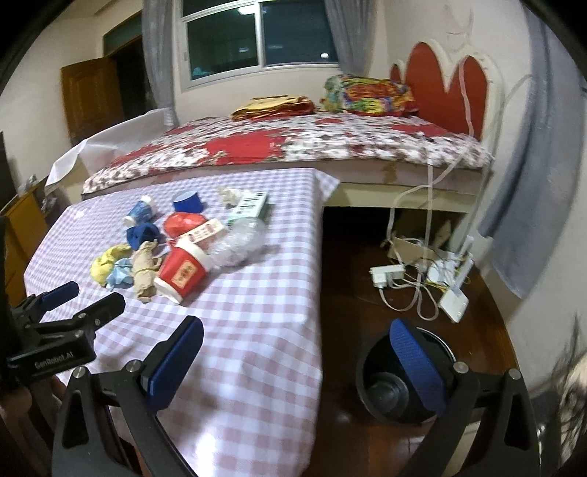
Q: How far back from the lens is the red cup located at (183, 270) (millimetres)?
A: Approx. 296 mm
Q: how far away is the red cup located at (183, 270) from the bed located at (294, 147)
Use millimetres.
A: Approx. 540 mm
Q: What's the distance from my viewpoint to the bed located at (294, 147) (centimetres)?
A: Approx. 66.5 cm
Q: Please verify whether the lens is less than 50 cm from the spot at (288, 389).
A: Yes
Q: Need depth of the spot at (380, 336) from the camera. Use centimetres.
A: Approx. 44.5 cm
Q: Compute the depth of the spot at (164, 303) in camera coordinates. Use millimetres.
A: Approx. 308 mm
